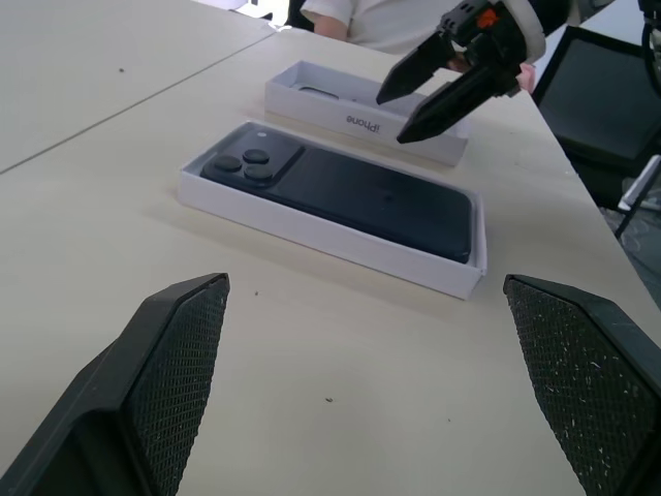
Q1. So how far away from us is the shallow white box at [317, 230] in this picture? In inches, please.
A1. about 8.5 in

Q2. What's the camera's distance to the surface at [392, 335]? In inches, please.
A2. about 7.4 in

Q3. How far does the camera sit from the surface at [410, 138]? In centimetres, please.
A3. about 30.5 cm

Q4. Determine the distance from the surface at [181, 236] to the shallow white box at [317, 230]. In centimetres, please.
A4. about 7.1 cm

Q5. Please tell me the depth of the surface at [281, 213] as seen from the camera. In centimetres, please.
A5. about 21.5 cm

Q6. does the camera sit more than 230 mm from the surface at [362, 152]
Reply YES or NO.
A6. YES

